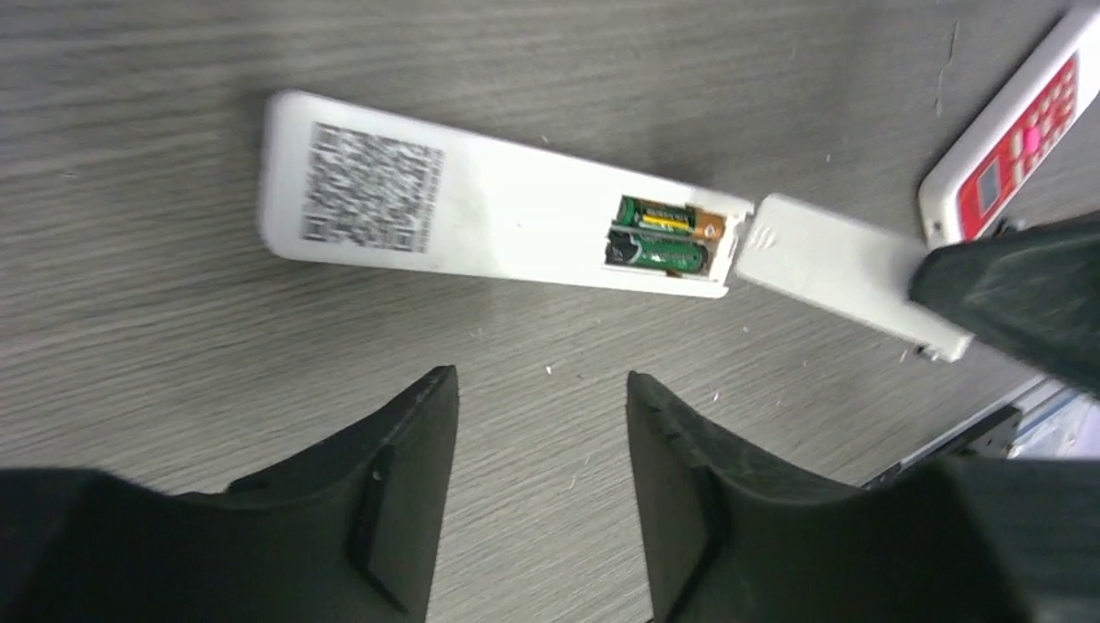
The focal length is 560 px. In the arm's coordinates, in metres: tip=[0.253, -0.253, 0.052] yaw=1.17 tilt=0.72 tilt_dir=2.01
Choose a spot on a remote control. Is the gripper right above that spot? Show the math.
Remote control: at (991, 161)
Going straight down, the gripper lands at: (480, 335)
Offset right in the picture ≈ 0.264 m
Offset up in the picture ≈ 0.044 m
Picture right, in the arm's axes = (cos(yaw), sin(yaw)) = (cos(1.17), sin(1.17)) = (0.390, 0.921)
Picture up, in the arm's axes = (-sin(yaw), cos(yaw)) = (-0.921, 0.390)
Move = offset right * picture right + offset up * picture up = 0.264 * (0.390, 0.921) + 0.044 * (-0.921, 0.390) = (0.062, 0.260) m
New position = tip + move = (0.253, -0.253) + (0.062, 0.260) = (0.315, 0.007) m
Length of the move = sqrt(0.062^2 + 0.260^2) = 0.267 m
Lined up (within 0.02 m)? 0.267 >= 0.02, so no
